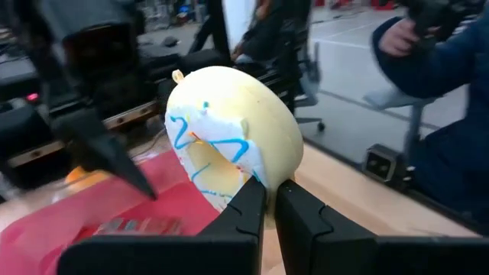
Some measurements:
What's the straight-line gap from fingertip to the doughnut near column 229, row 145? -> 30 millimeters
